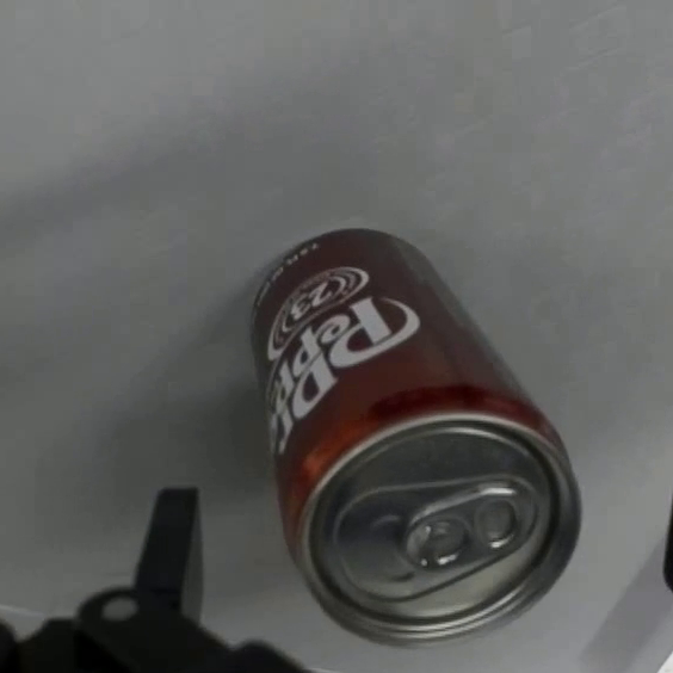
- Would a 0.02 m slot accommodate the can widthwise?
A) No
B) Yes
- A) No
